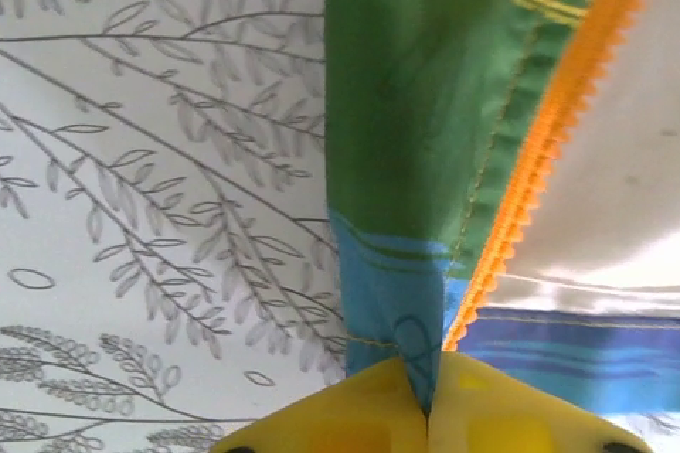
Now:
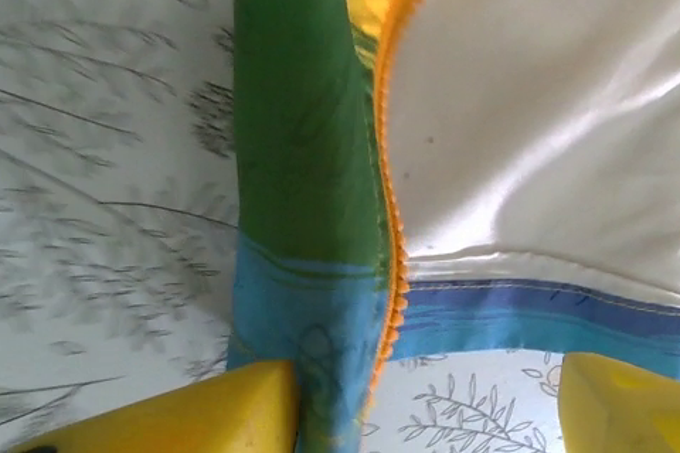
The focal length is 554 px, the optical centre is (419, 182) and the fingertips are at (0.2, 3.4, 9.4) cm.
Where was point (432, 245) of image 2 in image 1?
[659, 273]
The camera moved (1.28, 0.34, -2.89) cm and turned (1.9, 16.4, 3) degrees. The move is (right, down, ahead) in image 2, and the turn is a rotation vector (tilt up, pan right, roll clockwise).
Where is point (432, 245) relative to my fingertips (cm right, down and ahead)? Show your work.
Same point in image 1: (659, 273)
Lens distortion: small
With the camera's turn undone = (659, 273) rotated by (-1.9, -16.4, -3) degrees = (493, 277)
Disparity in x = 493 - 432 = 61 px
Pixels from centre = 493 - 419 = 74 px
Depth = (focal length * move right - pixels from centre * move ahead) / disparity = (554 * 1.28 - 74 * (-2.89)) / 61 = (709.12 - (-213.86)) / 61 = 922.98 / 61 = 15.1 cm
Right of the camera = (x - centre x) * depth / focal length = (432 - 419) * 15.1 / 554 = 0.4 cm
Down from the camera = (y - centre y) * depth / focal length = (245 - 182) * 15.1 / 554 = 1.7 cm
From the fingertips = (right, down, depth) - fingertips = (0.4, 1.7, 15.1) - (0.2, 3.4, 9.4) = (0.2, -1.7, 5.7) cm
If I closed now, would that point be between the fingertips? no
